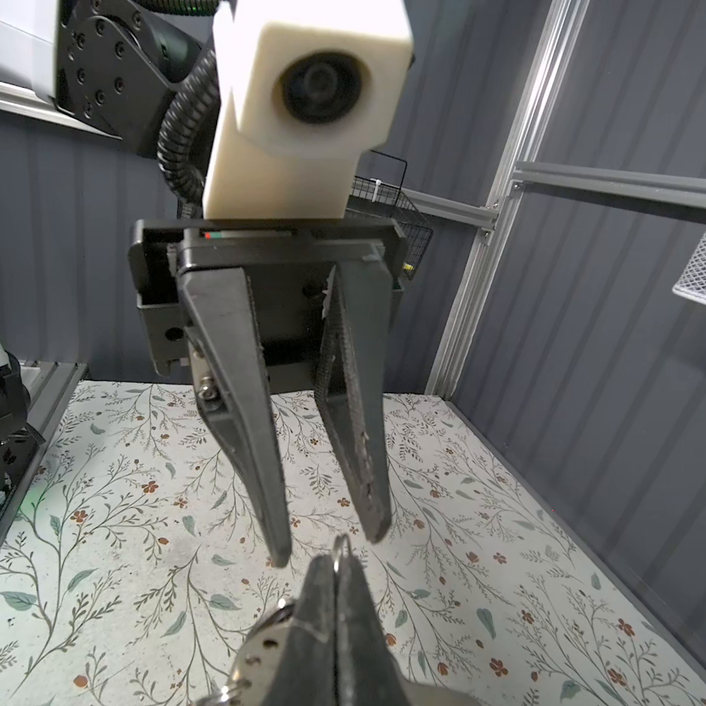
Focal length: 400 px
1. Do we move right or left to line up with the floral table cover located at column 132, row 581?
left
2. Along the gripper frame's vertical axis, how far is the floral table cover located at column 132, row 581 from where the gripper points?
28.2 cm down
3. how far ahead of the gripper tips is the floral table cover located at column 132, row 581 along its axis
around 19.8 cm
